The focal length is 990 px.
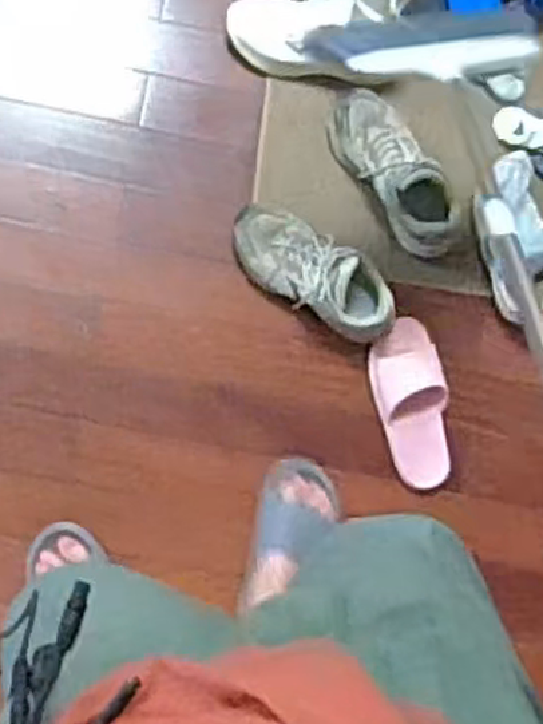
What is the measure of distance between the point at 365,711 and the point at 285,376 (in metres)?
1.088

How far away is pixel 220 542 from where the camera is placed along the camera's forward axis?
1.597 meters

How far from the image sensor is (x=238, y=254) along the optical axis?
5.152ft

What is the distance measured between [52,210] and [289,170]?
40.5 centimetres

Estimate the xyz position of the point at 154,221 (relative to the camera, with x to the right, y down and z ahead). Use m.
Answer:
(-0.195, -0.234, 1.622)

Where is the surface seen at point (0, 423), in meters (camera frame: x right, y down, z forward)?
(-0.416, 0.094, 1.508)

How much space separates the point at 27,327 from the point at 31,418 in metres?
0.142

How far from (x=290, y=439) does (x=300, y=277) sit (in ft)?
0.890

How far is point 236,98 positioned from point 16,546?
31.66 inches

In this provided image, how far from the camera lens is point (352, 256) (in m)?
1.505

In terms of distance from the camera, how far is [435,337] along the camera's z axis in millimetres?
1659

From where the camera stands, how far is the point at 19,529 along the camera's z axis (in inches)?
59.52

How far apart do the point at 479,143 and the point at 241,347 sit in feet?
1.762

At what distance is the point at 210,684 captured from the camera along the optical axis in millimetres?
579

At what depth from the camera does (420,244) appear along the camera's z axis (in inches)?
65.15

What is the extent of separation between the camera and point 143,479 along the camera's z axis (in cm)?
156.9

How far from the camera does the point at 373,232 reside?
5.418 feet

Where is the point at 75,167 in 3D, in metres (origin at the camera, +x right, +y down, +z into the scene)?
(-0.321, -0.317, 1.578)
